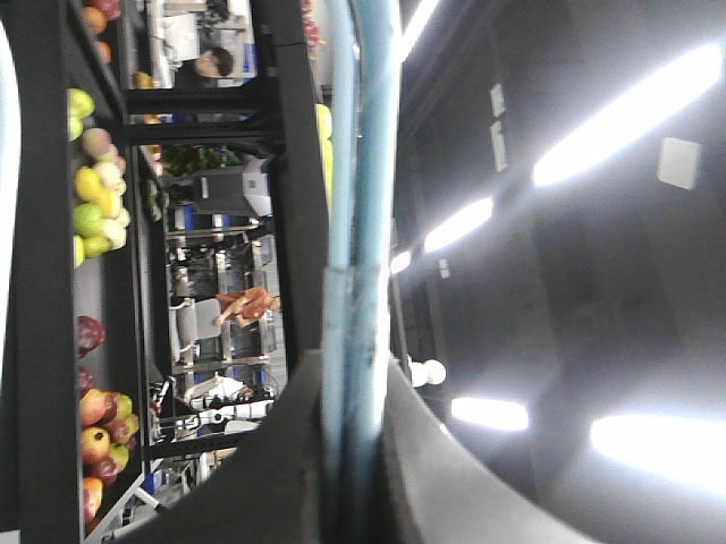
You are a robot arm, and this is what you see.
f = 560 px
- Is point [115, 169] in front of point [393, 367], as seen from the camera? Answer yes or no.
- no
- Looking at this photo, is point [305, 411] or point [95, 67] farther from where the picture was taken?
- point [95, 67]
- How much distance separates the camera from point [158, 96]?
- 75.1 inches
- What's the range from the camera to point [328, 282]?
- 3.6 inches
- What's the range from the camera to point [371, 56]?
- 3.3 inches
